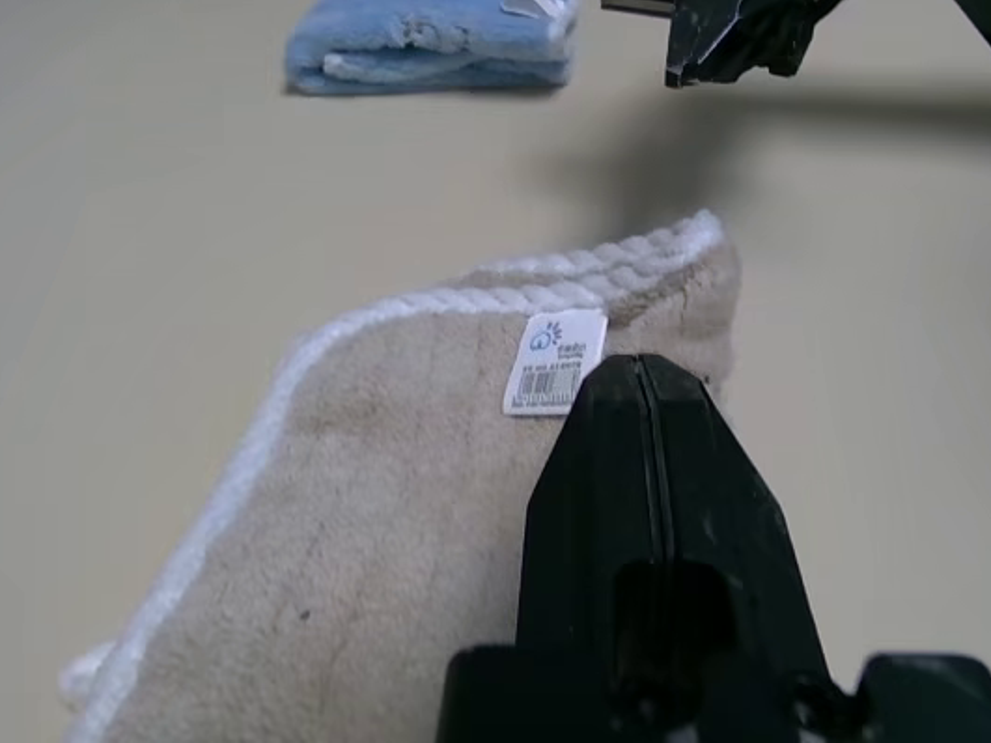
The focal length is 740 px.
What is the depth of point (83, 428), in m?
0.255
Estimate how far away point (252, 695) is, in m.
0.143
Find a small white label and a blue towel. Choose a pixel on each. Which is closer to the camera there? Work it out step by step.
Small white label: pixel (549, 387), depth ≈ 20.1 cm
Blue towel: pixel (407, 23), depth ≈ 41.1 cm
Compare the depths: 20.1 < 41.1
Answer: small white label
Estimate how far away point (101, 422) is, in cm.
25.7
